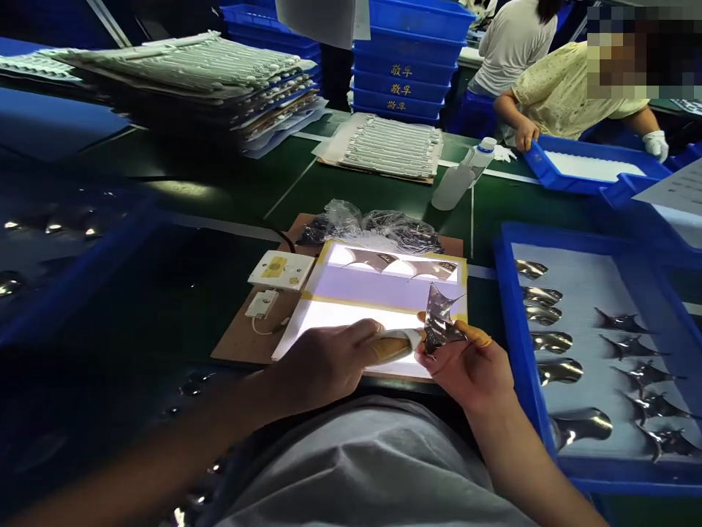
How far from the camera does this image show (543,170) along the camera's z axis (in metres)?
0.695

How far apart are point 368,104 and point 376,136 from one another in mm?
280

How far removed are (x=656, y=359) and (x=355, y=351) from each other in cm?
62.7

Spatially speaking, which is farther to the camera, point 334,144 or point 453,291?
point 334,144

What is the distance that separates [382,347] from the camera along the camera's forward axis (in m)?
0.225

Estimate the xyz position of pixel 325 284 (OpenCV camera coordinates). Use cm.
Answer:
(-4.2, 5.0, 43.6)

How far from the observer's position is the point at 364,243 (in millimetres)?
461

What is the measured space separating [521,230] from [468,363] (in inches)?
15.95

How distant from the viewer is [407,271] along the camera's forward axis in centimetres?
44.2

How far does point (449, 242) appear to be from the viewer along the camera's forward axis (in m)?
0.513

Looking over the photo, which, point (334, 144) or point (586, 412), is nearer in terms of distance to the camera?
point (586, 412)

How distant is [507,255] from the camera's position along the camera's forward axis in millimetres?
437

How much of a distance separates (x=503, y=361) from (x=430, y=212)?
546 millimetres

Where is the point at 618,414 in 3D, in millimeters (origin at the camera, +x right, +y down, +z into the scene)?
(452, 343, 322)

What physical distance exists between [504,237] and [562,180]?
462mm

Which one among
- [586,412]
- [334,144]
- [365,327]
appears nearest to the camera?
[365,327]

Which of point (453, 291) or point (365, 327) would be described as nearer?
point (365, 327)

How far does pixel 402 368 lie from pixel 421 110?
119.4 centimetres

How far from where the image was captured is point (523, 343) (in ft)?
1.103

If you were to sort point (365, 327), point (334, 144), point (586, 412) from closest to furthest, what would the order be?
point (365, 327) < point (586, 412) < point (334, 144)

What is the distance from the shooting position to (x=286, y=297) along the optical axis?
456 millimetres

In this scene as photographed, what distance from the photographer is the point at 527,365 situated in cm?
31.7

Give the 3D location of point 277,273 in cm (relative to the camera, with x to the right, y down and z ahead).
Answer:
(-12.2, 2.4, 43.7)
